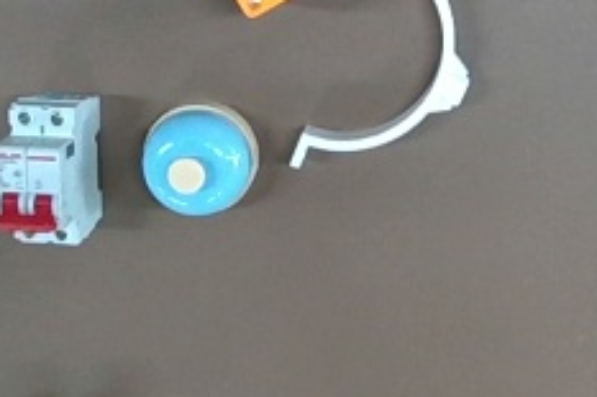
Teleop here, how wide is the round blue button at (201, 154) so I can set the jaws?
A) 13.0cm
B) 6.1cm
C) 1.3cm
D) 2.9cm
B) 6.1cm
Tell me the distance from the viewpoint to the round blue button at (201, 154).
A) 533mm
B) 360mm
A) 533mm
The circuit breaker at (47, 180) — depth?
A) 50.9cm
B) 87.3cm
A) 50.9cm
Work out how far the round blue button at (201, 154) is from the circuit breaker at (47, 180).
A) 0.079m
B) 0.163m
A) 0.079m
